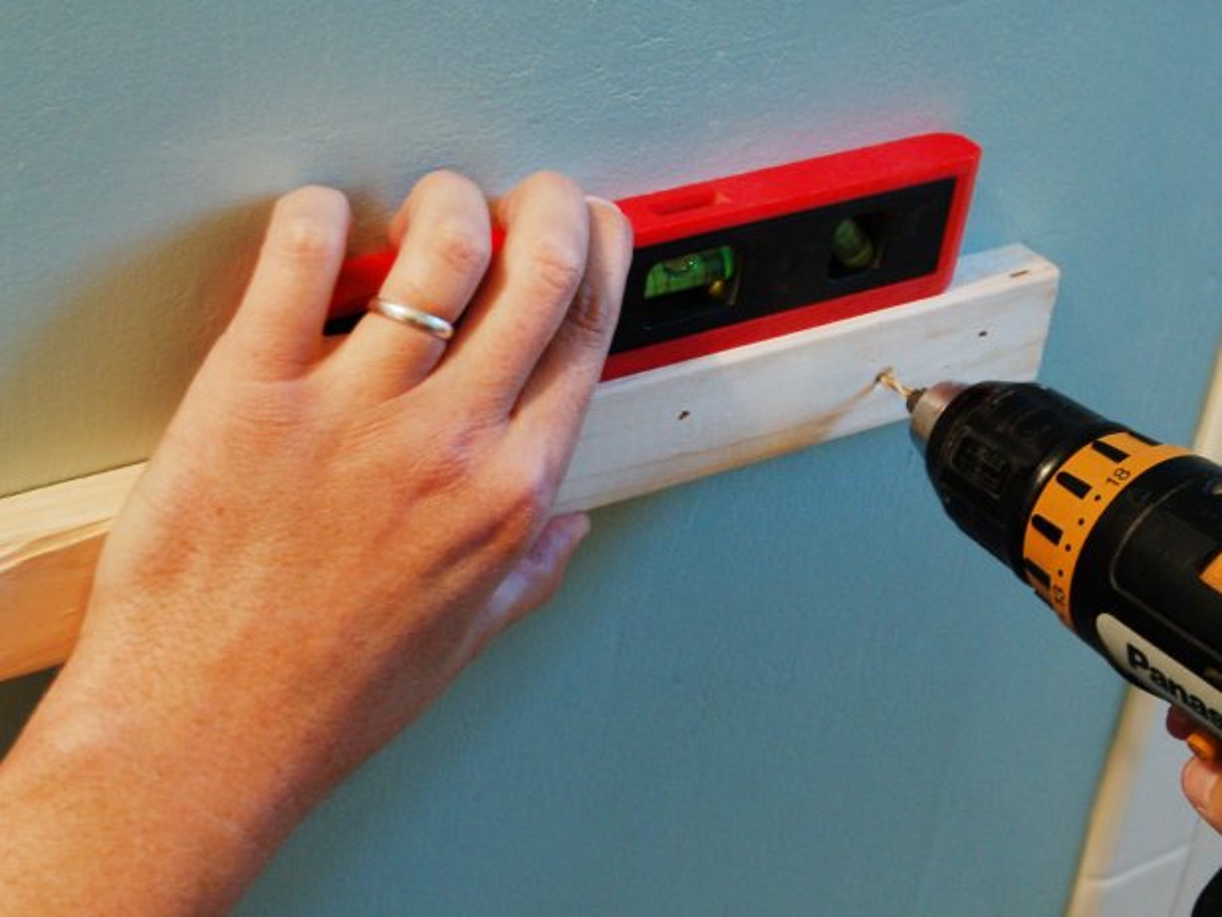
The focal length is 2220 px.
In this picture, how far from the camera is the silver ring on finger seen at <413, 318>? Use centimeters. 52.9
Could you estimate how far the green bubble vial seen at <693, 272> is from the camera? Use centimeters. 59.0
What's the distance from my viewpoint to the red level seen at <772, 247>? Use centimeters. 59.4
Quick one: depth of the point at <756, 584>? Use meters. 0.687
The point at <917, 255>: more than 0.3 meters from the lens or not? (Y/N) Y
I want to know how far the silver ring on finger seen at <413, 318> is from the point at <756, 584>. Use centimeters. 19.7
